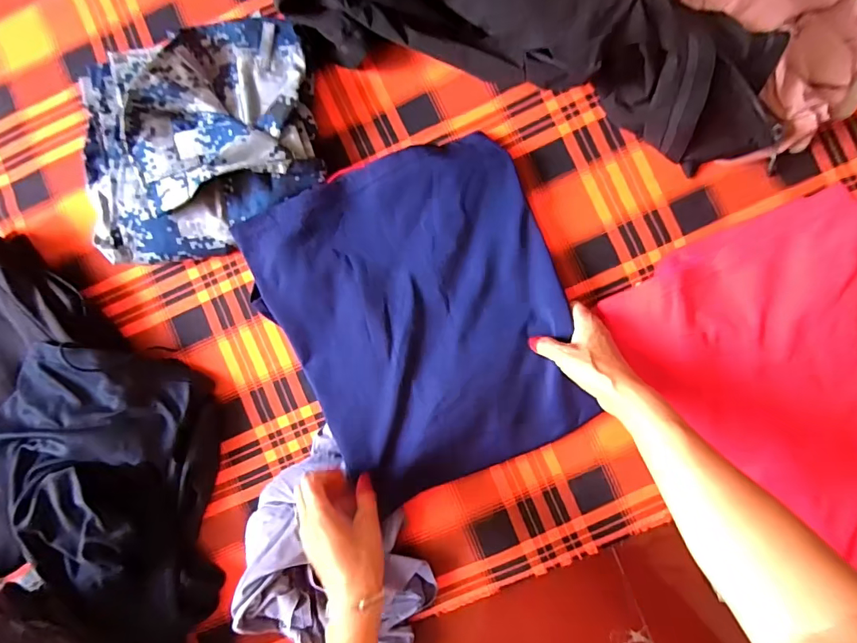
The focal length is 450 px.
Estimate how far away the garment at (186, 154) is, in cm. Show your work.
Edge pixels: (200, 25), (200, 259)
Physical size ≈ 27.1 cm
Size in pixels = 259 − 25 = 234 px
Depth = focal length × physical size / size in pixels = 450 × 27.1 / 234 = 52.1 cm
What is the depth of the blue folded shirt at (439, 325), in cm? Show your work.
Edge pixels: (354, 168), (488, 468)
Physical size ≈ 36.7 cm
Size in pixels = √((488 − 354)² + (468 − 168)²) = 329 px
Depth = focal length × physical size / size in pixels = 450 × 36.7 / 329 = 50.2 cm
